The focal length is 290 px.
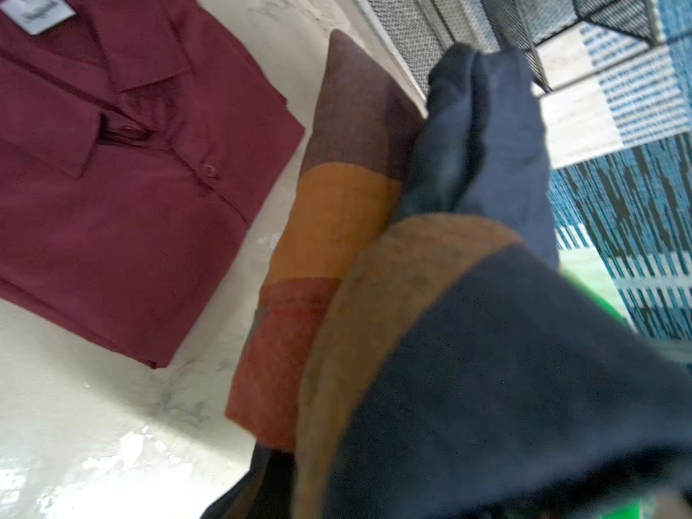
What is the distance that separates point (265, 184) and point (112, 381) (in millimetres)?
192

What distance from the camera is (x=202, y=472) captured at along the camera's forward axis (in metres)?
0.232

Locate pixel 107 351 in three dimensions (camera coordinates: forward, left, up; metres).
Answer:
(0.195, 0.178, -0.065)

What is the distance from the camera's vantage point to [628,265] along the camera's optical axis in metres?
0.668

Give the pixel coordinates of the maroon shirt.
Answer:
(88,202)

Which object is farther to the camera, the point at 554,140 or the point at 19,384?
the point at 554,140

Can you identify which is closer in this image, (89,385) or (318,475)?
(318,475)

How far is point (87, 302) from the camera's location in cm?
17.2

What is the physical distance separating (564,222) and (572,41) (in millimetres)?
327

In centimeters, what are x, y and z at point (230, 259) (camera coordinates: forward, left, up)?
(23.7, 10.0, 0.0)

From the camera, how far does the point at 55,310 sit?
16.2 cm

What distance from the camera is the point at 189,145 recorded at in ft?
0.693

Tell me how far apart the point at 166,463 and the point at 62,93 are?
26.3 cm

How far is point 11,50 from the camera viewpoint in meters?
0.152

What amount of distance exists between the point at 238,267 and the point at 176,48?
0.570ft

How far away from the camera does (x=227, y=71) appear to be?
0.781ft

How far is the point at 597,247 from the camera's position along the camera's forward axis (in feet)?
2.167

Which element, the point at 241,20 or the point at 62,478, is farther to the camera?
the point at 241,20
